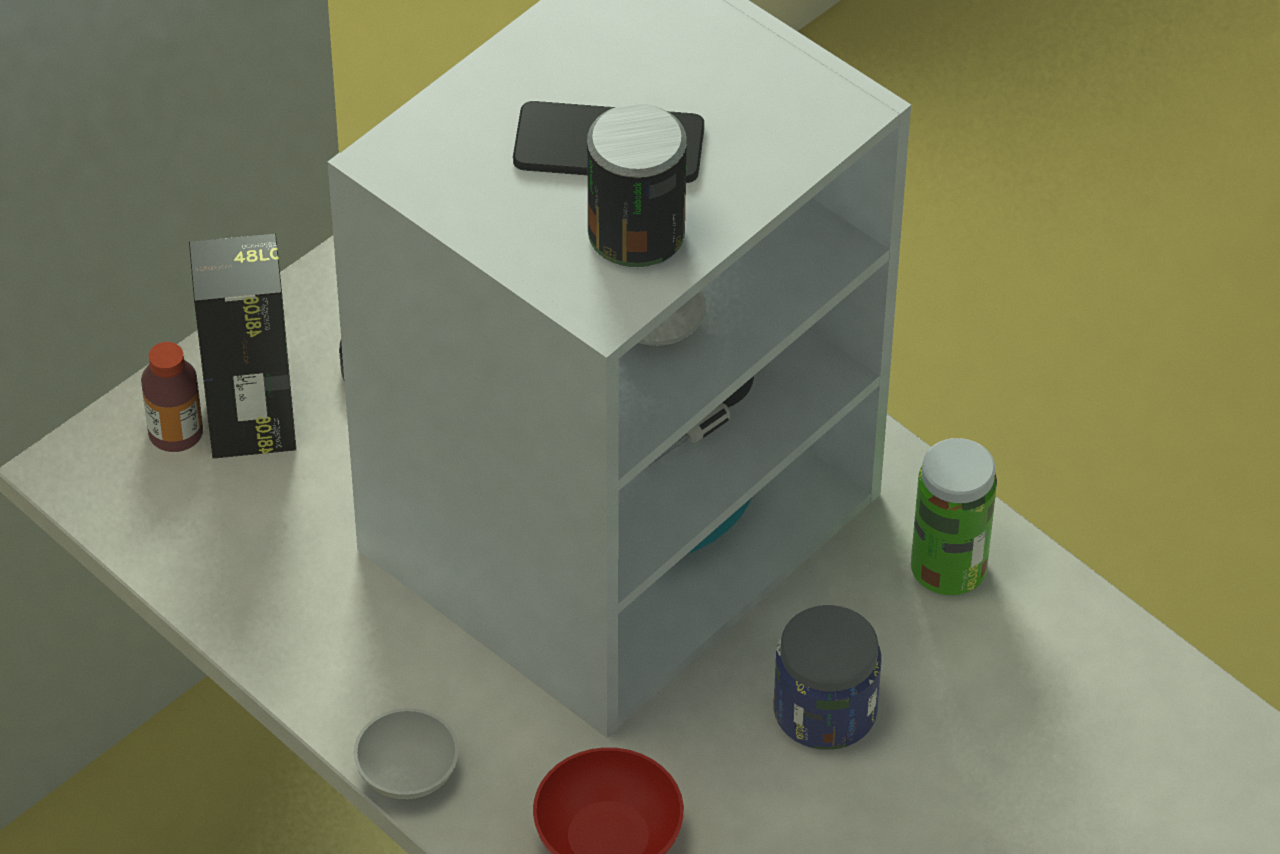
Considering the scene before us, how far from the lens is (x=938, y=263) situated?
5107 millimetres

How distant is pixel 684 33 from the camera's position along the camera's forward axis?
337.3 centimetres

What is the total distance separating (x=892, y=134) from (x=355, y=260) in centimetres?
43.5

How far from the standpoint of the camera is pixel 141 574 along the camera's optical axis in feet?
11.960

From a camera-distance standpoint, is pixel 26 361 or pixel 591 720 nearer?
pixel 591 720

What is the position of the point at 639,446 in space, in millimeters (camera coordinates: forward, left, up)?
(3310, 0, -15)

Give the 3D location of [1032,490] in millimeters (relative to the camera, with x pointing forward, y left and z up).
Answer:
(4887, -452, -73)

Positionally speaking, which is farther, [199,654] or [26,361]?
[26,361]

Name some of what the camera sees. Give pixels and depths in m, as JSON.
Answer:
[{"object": "jar", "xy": [953, 517], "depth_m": 3.545}, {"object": "box", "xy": [243, 345], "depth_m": 3.614}]

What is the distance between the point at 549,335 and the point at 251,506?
0.579m

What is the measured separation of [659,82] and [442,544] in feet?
1.500

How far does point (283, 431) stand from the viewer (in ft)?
12.170

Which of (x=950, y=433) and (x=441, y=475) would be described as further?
(x=950, y=433)

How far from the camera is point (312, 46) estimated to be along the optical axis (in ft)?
13.656

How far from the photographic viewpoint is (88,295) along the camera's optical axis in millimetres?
4129

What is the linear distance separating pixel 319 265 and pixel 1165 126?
168.8 cm

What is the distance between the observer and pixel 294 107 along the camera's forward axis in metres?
4.200

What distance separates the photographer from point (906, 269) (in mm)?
5101
